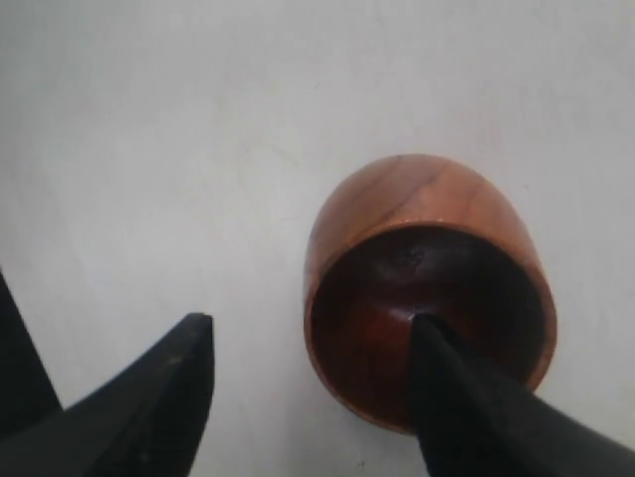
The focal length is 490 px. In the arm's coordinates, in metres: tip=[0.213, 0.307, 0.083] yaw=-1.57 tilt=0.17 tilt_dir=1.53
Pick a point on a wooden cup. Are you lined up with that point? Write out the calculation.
Wooden cup: at (416, 249)
Going straight down, the gripper lands at: (336, 265)
Offset right in the image ≈ 0.026 m
Offset up in the image ≈ 0.004 m
Image right, in the arm's axes = (cos(yaw), sin(yaw)) = (cos(-1.57), sin(-1.57)) = (0.001, -1.000)
Image up, in the arm's axes = (-sin(yaw), cos(yaw)) = (1.000, 0.001)
Move = offset right · image right + offset up · image up = 0.026 · (0.001, -1.000) + 0.004 · (1.000, 0.001) = (0.004, -0.026) m
New position = tip + move = (0.213, 0.307) + (0.004, -0.026) = (0.217, 0.281) m
Length of the move = √(0.004² + (-0.026)²) = 0.026 m
Lined up (within 0.02 m)? 0.026 ≥ 0.02, so no
